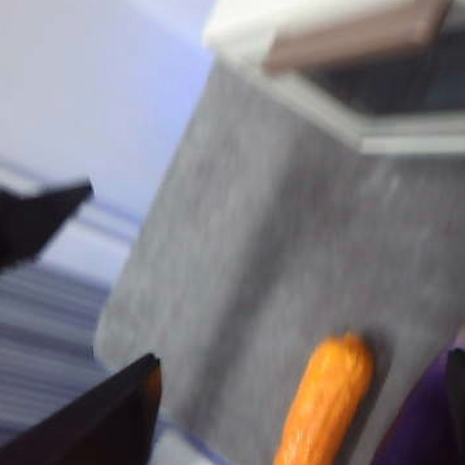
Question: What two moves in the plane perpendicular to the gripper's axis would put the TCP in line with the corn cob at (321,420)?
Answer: 13 millimeters right, 209 millimeters down

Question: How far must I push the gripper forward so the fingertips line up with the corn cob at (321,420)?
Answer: 239 millimeters

